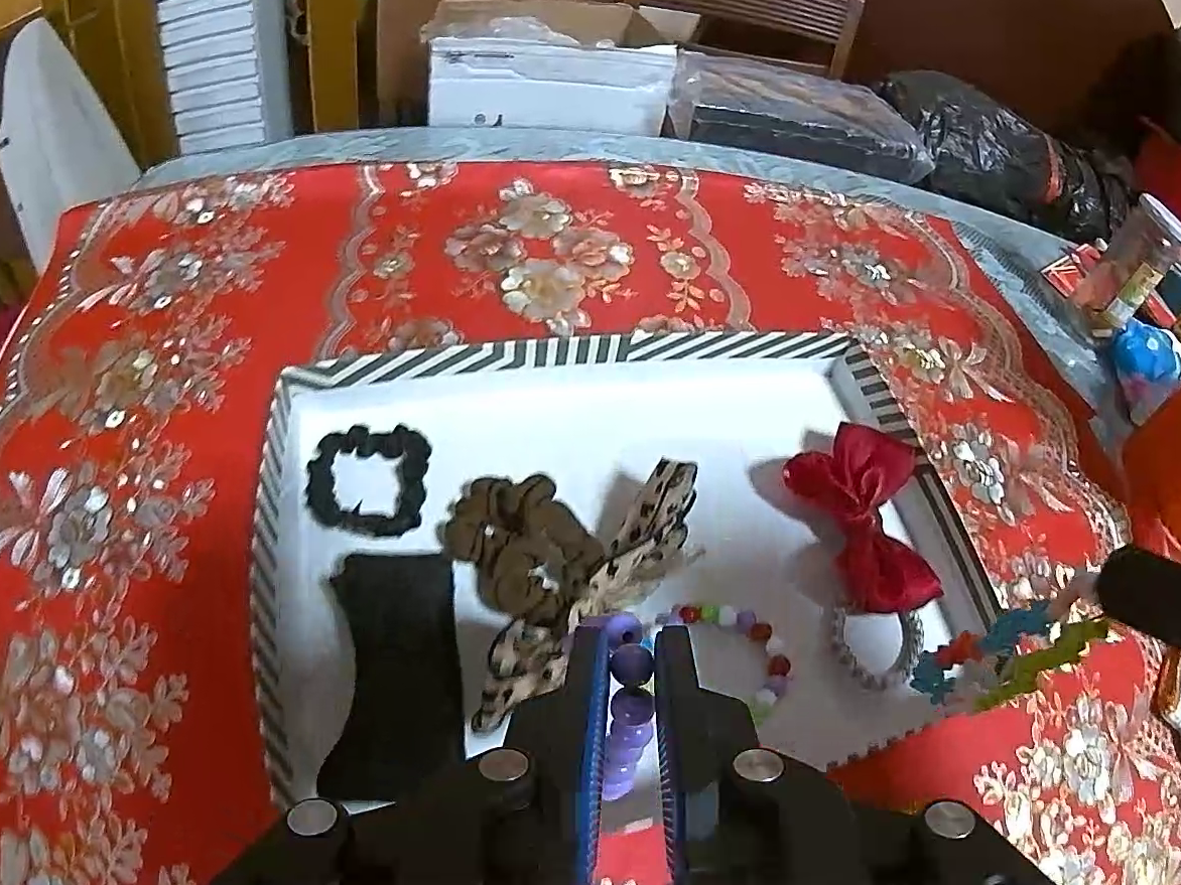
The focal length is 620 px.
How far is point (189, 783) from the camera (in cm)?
18.9
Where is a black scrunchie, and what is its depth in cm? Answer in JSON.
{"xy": [401, 443], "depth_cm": 28.5}
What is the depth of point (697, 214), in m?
0.471
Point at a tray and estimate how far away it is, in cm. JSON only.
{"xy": [585, 412], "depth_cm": 32.8}
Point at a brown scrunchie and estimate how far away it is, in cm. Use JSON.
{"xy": [513, 530], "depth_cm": 26.1}
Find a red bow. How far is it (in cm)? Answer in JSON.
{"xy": [866, 470], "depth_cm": 31.5}
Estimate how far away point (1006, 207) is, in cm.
75.1
